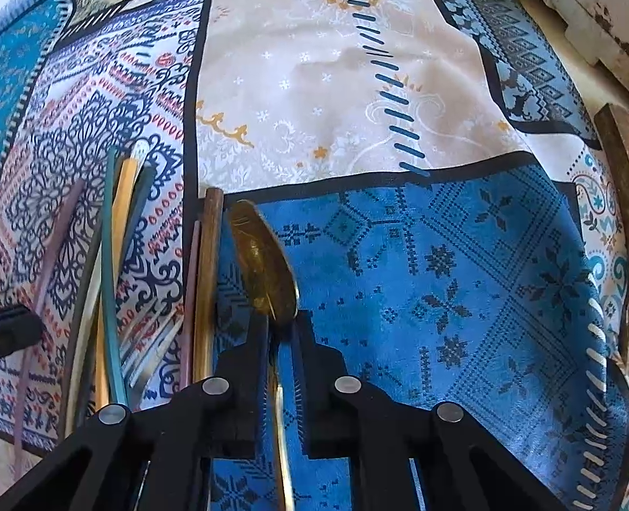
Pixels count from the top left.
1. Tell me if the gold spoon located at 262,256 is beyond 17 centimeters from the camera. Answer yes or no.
No
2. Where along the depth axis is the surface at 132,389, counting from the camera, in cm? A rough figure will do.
Roughly 12 centimeters
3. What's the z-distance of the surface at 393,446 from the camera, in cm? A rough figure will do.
Roughly 6 centimeters
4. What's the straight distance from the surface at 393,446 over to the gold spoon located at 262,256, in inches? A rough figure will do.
Roughly 3 inches
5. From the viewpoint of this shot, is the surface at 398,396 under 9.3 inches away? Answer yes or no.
Yes
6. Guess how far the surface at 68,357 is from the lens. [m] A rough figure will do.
Roughly 0.13 meters
